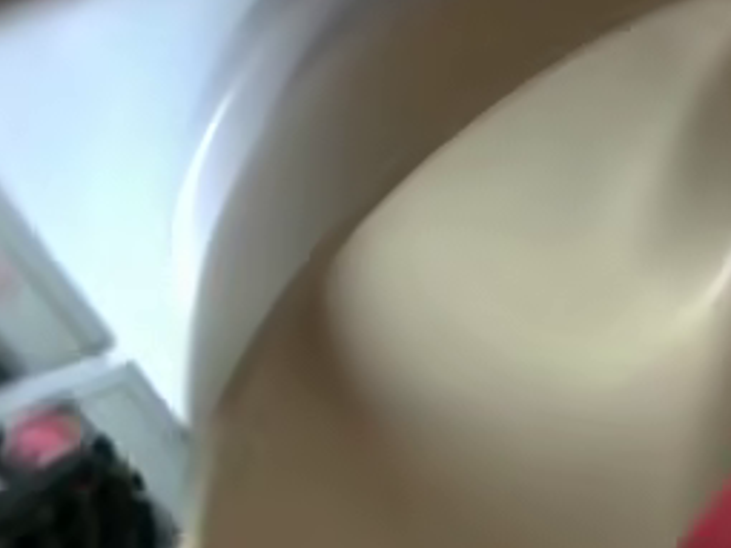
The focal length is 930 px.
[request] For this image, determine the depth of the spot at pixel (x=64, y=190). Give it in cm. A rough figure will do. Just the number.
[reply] 18
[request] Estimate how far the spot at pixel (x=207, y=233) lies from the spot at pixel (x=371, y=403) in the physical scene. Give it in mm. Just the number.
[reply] 57
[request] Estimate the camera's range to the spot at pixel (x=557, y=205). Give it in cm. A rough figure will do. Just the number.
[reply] 20
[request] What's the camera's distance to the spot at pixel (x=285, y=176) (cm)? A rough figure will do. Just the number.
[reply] 14
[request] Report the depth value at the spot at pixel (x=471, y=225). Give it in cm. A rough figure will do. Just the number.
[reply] 20
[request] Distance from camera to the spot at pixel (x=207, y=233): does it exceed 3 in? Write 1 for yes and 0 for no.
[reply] 1
